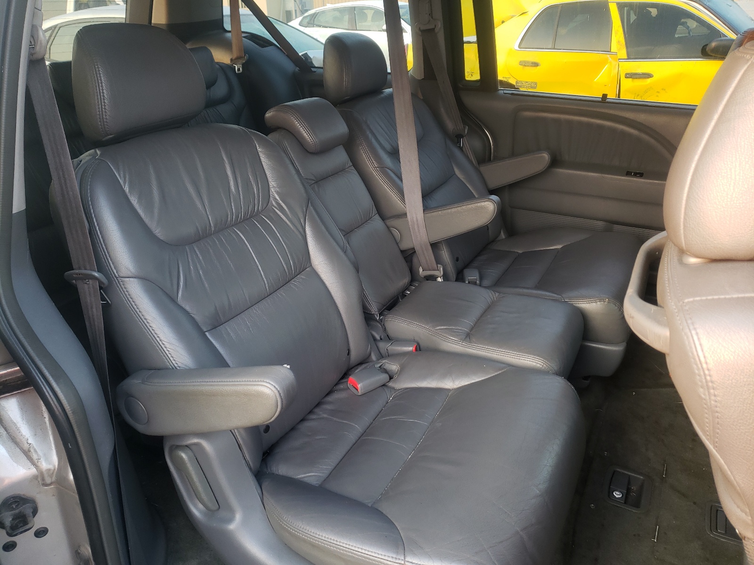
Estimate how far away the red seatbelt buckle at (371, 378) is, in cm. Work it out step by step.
Edge pixels: (348, 387), (384, 371)
True size ≈ 8.4 cm
Size in the image = sqrt((384 - 348)^2 + (387 - 371)^2) = 39 px
Focal length ≈ 570 px
Distance from the camera = focal length * true size / size in the image = 570 * 8.4 / 39 = 122.8 cm
